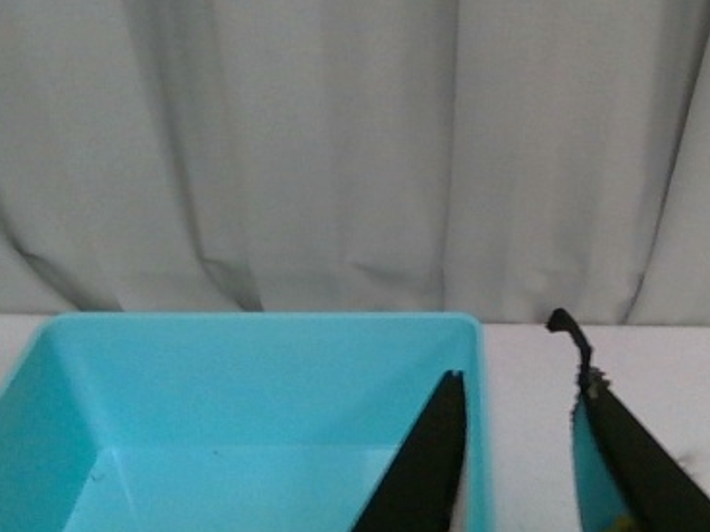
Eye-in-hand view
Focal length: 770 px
How far is the surface at (170, 282) beyond the surface at (130, 45) as seen from the camera? [inches] Number only. Answer: 5.0
Find the distance between the teal box at pixel (110, 378) and the camera. [inches] Number only. Answer: 18.2
depth check: the surface at (161, 2) vs the surface at (390, 199), which is farther Answer: surface at (390, 199)
i need the depth for the surface at (95, 24)
[inches] Number only. Answer: 16.2
the depth at the surface at (116, 421)? [inches] Number only. Answer: 19.0
Tell me the distance between the camera and the surface at (456, 108). [inches] Number only. Answer: 16.9
How far do you reckon the surface at (170, 282) is from the teal box at pixel (110, 378)? [inches] Number only. Answer: 3.9
